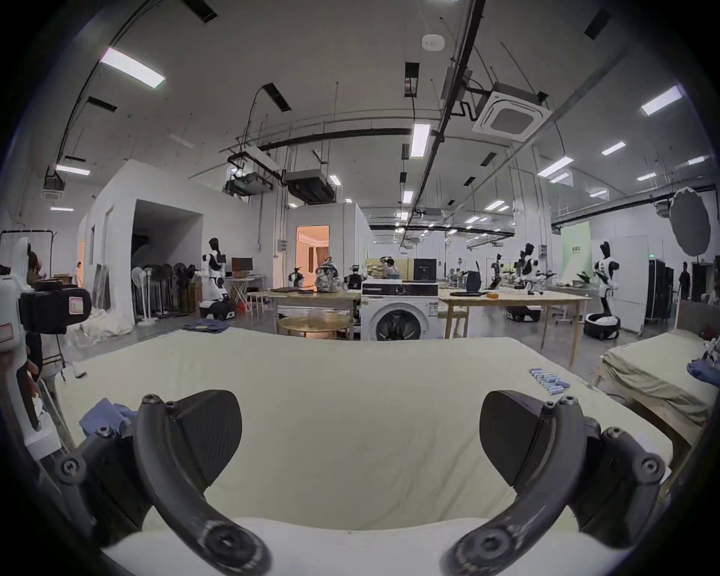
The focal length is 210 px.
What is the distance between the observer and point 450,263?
7.747 metres

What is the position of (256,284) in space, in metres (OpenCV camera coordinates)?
(-3.103, -0.102, 5.914)

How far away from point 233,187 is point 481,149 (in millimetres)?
8200

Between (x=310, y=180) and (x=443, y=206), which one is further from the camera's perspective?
(x=443, y=206)

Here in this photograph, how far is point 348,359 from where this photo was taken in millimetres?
890

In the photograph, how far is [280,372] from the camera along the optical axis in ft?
2.389

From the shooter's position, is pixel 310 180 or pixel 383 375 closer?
pixel 383 375

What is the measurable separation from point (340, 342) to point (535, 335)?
130.67 inches

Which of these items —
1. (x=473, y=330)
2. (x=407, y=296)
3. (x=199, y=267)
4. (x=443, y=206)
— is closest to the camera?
(x=407, y=296)

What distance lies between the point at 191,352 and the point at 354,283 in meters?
2.313

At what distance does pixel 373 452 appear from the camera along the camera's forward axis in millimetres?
372

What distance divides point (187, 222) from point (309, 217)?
379.9cm

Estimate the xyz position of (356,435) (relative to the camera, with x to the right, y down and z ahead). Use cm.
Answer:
(-0.7, 34.8, 42.6)

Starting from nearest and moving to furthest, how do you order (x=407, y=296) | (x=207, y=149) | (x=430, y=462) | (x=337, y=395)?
1. (x=430, y=462)
2. (x=337, y=395)
3. (x=407, y=296)
4. (x=207, y=149)

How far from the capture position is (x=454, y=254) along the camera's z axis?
770.6 centimetres

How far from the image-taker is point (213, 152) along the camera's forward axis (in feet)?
17.185

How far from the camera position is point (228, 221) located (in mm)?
5031

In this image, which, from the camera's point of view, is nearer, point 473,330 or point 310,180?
point 473,330

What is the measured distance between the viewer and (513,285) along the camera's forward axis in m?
1.843

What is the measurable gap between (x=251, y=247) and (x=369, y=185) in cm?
577.9

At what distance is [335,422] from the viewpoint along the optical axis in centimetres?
47.3

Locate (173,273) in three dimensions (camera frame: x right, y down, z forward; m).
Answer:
(-4.375, -0.352, 3.741)

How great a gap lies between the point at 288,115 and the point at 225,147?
2642 mm
